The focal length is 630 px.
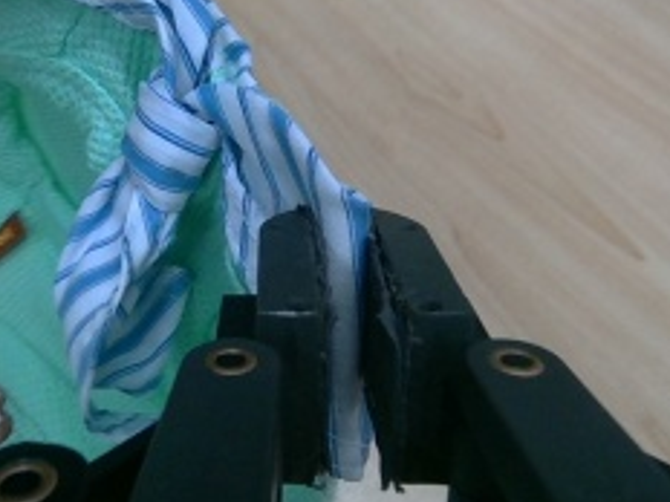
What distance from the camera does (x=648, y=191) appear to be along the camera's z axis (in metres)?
0.27

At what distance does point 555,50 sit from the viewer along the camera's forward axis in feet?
0.96

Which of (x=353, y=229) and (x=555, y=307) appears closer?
(x=353, y=229)

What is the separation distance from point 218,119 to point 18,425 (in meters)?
0.13

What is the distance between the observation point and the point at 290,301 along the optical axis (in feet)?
0.25

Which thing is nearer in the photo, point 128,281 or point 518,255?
point 128,281

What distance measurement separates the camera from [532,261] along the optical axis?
241 millimetres

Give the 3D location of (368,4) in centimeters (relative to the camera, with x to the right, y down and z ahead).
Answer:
(1.5, -11.4, 28.6)

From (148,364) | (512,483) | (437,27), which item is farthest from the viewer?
(437,27)

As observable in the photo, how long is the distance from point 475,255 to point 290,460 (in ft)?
0.57

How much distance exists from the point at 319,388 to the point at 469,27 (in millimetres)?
253

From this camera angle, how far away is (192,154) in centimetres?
9.6

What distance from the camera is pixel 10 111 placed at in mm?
153

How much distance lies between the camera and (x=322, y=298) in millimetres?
80

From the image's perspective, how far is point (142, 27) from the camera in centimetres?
11.1

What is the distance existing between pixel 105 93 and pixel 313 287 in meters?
0.07

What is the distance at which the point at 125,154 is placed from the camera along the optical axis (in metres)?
0.10

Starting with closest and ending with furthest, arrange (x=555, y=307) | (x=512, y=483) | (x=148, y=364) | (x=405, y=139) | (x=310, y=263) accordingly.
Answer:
(x=512, y=483) < (x=310, y=263) < (x=148, y=364) < (x=555, y=307) < (x=405, y=139)

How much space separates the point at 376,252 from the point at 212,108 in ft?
0.11

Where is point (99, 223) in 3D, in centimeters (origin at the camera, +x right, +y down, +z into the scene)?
(-4.0, -0.5, 10.4)

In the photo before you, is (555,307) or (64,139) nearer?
(64,139)

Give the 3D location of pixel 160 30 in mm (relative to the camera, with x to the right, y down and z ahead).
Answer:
(-29, -37, 101)

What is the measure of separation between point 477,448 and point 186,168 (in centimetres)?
5.8
